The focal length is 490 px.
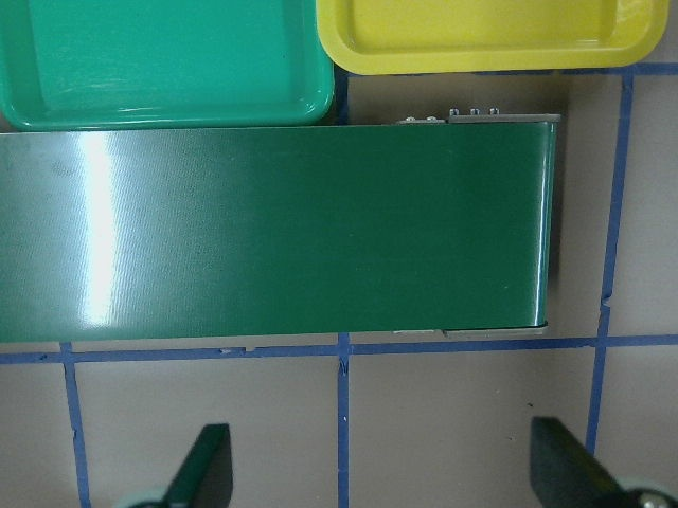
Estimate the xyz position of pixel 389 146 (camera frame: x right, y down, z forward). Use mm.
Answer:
(33, -74, 339)

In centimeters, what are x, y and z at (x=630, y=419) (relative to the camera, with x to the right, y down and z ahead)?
(27.9, 15.9, 47.2)

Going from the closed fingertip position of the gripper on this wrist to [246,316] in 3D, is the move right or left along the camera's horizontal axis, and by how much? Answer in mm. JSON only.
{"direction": "left", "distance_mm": 81}

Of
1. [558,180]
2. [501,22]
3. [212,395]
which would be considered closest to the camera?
[501,22]

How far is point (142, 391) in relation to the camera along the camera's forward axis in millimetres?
446

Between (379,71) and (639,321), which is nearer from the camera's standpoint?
(379,71)

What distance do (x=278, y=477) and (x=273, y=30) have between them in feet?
1.306

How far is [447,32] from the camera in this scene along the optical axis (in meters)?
0.389

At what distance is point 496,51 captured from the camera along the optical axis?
36.7cm

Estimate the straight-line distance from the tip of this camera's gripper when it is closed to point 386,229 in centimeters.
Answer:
20.7

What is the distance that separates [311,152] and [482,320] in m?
0.175

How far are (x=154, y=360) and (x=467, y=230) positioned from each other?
0.963 ft

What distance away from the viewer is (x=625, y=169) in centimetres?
41.9

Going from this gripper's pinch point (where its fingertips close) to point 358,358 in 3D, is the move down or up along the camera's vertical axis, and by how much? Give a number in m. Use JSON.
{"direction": "down", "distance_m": 0.037}

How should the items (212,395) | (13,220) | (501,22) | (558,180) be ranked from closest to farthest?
1. (13,220)
2. (501,22)
3. (558,180)
4. (212,395)

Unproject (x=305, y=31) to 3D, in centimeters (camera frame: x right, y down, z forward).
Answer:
(-2.8, -17.3, 38.2)

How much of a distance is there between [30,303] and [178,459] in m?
0.205

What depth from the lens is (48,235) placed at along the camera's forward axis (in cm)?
34.5

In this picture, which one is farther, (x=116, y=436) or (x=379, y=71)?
(x=116, y=436)

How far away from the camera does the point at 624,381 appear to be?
18.21 inches

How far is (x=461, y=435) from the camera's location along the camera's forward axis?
18.39 inches

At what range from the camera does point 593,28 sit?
392 millimetres

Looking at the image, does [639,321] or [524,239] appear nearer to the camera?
[524,239]

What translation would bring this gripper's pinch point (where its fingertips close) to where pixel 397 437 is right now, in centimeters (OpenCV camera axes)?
(4.2, 11.6, 30.5)

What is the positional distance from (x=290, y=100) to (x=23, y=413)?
1.214 feet

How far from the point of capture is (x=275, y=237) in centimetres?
35.0

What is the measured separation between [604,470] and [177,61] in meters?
0.388
